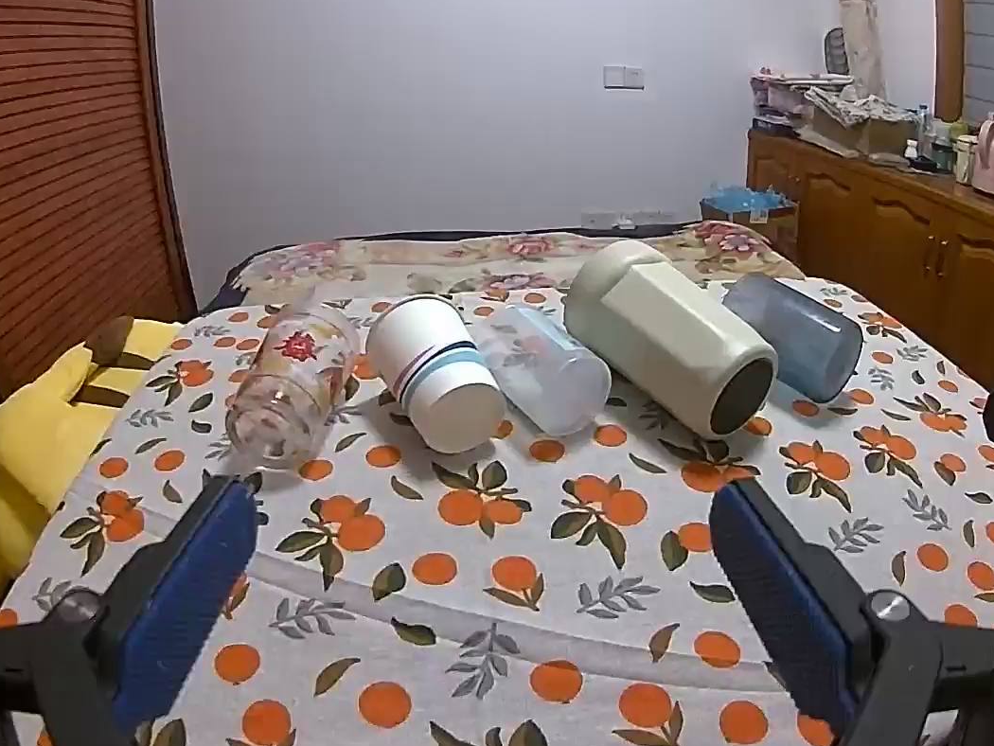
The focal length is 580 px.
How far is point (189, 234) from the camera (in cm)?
218.9
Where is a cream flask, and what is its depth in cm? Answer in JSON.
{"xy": [671, 341], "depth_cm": 32.9}
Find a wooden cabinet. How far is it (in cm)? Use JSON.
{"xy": [936, 232], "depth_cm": 124.6}
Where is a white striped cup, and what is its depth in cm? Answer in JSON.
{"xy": [434, 374], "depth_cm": 32.0}
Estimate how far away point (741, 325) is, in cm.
32.2
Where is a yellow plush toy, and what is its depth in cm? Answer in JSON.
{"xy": [46, 450], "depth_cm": 42.8}
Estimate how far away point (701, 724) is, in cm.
17.0
